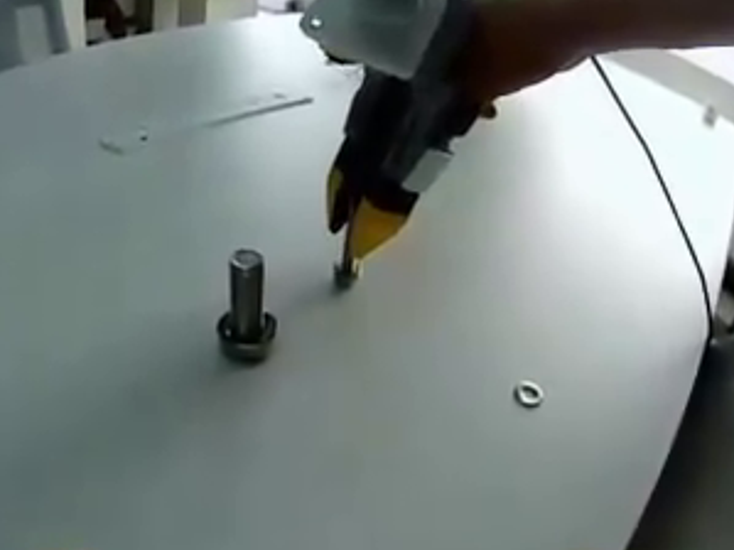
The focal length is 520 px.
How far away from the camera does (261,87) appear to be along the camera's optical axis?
737mm

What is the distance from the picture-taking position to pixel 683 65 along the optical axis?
2.116 m

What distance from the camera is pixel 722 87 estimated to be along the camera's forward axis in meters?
2.018

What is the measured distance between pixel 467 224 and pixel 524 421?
22.4cm

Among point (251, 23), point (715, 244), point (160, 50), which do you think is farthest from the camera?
point (251, 23)

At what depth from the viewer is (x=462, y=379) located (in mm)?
320

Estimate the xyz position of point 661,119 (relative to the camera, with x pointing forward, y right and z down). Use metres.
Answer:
(1.163, 0.773, -0.426)

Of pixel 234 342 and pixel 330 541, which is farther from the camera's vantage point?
pixel 234 342

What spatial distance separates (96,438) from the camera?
240 millimetres

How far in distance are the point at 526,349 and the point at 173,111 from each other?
0.523 metres

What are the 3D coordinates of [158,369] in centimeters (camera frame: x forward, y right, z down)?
(28.6, -12.3, 5.4)

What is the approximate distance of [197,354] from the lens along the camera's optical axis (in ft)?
0.985

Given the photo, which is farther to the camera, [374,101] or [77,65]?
[77,65]

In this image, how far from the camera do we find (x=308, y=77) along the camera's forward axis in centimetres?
80.5

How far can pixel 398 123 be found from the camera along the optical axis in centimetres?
33.0

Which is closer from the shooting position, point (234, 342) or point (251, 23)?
point (234, 342)

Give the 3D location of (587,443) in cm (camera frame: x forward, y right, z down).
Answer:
(29.3, 14.1, 10.0)

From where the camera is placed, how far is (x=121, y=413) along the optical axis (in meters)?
0.256

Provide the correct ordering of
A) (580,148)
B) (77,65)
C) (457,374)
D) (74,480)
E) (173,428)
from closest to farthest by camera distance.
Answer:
1. (74,480)
2. (173,428)
3. (457,374)
4. (580,148)
5. (77,65)

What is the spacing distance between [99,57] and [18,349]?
0.807 metres

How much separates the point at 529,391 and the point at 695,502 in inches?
5.57

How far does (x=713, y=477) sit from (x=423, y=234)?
0.306 meters

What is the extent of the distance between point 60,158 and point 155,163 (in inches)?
4.75
